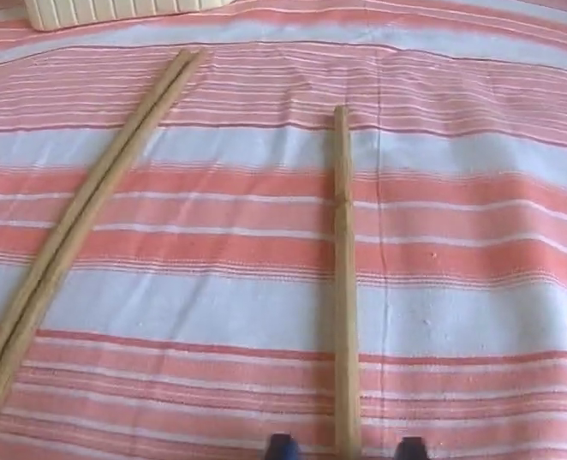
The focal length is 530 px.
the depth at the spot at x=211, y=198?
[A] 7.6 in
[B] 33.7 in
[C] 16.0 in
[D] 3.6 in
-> [A] 7.6 in
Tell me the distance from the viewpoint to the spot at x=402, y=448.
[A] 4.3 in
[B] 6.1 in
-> [A] 4.3 in
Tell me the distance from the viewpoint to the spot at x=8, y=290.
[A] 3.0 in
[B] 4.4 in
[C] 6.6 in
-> [C] 6.6 in
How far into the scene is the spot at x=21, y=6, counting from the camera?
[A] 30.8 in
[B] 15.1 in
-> [B] 15.1 in
